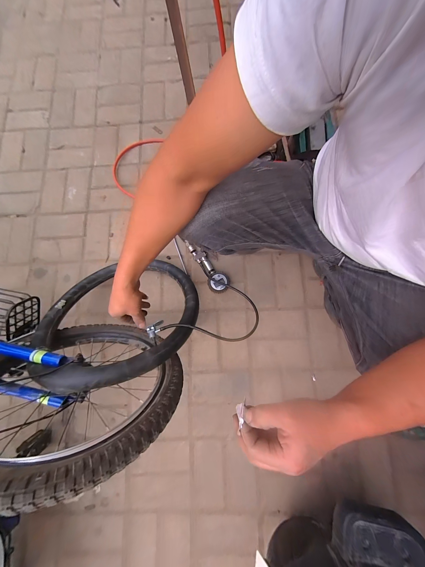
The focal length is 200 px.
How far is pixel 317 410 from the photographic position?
9.15 inches

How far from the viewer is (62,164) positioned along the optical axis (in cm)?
80.7

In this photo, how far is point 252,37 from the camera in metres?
0.146

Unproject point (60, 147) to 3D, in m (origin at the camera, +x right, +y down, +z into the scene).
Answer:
(-0.625, -0.556, 0.824)

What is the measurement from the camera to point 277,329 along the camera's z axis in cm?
67.1

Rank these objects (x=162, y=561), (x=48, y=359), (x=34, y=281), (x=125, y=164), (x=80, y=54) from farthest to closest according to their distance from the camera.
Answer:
(x=80, y=54) > (x=125, y=164) > (x=34, y=281) > (x=162, y=561) > (x=48, y=359)

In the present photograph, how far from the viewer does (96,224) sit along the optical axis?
761 mm

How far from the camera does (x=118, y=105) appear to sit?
829 mm

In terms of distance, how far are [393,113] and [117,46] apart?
128.4 cm

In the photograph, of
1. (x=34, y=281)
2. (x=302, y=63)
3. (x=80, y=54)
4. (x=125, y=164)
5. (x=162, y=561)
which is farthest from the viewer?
(x=80, y=54)

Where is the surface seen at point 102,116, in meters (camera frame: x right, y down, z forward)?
(-0.456, -0.688, 0.830)

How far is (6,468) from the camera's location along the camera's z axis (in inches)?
10.38

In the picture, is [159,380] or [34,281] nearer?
[159,380]

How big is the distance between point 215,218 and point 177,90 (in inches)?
34.13

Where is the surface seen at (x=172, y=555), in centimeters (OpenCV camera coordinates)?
(-11.3, 76.0, 56.2)

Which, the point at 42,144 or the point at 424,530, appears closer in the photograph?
the point at 424,530

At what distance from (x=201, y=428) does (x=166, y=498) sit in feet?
0.701

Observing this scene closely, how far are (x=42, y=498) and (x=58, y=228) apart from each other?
799mm

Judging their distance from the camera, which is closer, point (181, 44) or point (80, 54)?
point (181, 44)

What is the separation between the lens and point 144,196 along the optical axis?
287mm

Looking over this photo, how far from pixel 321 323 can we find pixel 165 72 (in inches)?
46.11

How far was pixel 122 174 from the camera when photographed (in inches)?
31.19

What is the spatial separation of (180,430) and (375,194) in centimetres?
74.0
